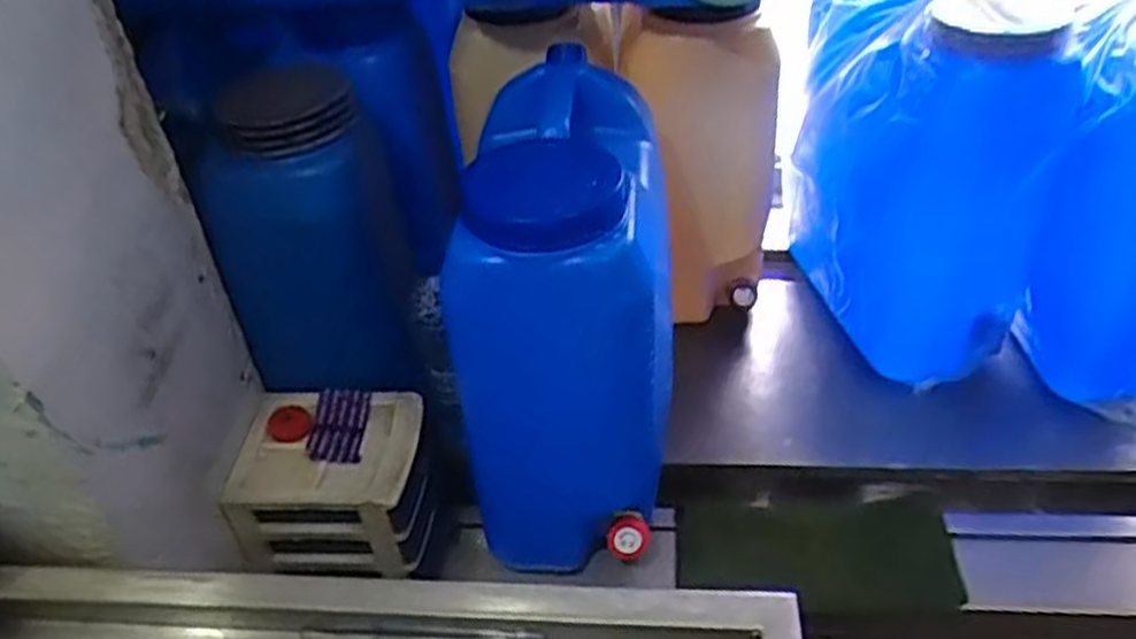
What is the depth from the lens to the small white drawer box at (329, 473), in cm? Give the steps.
Edge pixels: (221, 500), (438, 501)
True span across the line of sight ≈ 21.3 cm
Span in the image = √((438 - 221)² + (501 - 500)²) = 217 px
Focal length ≈ 900 px
Depth = focal length × true span / span in the image = 900 × 21.3 / 217 = 88.3 cm
